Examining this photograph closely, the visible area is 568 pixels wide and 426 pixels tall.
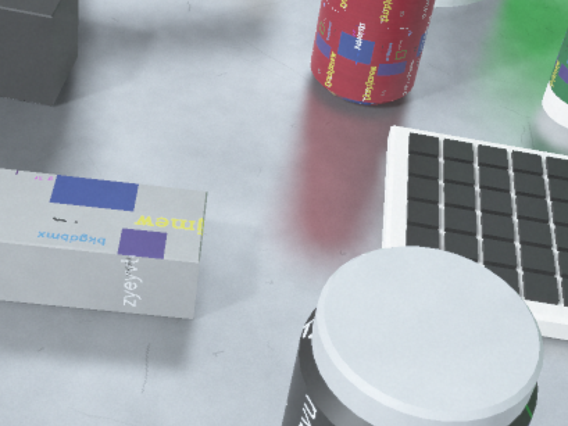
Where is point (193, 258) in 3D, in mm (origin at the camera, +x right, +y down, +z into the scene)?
(-38, 19, 461)

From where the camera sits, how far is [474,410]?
0.32m

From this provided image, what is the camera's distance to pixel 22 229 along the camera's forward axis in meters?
0.46

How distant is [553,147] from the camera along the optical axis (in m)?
0.62

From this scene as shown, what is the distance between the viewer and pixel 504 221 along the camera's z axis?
53.7cm

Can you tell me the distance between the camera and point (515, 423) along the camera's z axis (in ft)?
1.11

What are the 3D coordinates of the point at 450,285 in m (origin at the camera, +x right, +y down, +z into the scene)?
(0.055, 0.024, 0.357)

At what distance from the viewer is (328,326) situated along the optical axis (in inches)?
13.24

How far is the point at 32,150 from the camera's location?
1.823ft

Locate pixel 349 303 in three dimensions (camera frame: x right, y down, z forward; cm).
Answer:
(2.1, 2.9, 34.5)

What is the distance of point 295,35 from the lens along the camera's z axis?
67.0 centimetres

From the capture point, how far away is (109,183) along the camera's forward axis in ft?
1.60
